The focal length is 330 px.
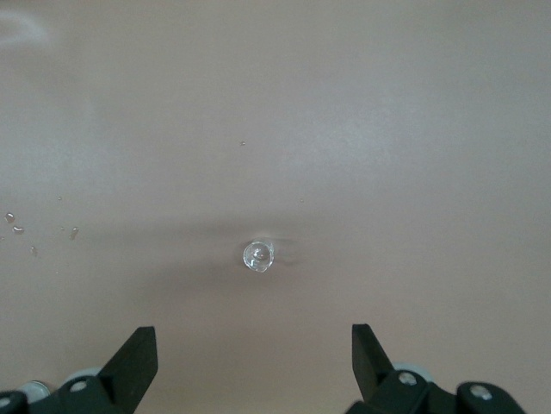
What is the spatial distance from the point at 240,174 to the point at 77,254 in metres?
0.356

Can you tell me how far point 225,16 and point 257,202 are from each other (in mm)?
332

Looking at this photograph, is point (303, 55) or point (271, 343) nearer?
point (303, 55)

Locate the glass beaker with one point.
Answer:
(257, 256)

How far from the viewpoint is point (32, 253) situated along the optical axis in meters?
0.647

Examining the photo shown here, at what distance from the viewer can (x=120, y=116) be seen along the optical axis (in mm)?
610

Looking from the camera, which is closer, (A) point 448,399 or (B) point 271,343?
(A) point 448,399

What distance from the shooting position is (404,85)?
0.577 meters

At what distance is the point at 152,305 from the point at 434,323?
1.754 ft

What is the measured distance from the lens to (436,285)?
1.995 feet

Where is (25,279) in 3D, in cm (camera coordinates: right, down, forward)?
(-50.0, 14.0, 65.4)

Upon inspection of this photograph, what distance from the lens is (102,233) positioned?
0.635m

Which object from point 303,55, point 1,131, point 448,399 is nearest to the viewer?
point 448,399

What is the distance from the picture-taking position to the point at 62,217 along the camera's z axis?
2.088 ft

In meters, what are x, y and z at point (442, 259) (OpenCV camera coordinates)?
(0.298, 0.092, 0.603)

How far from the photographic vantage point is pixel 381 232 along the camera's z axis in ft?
1.982

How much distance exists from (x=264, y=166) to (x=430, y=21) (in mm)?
375

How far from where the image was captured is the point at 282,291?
2.053 feet
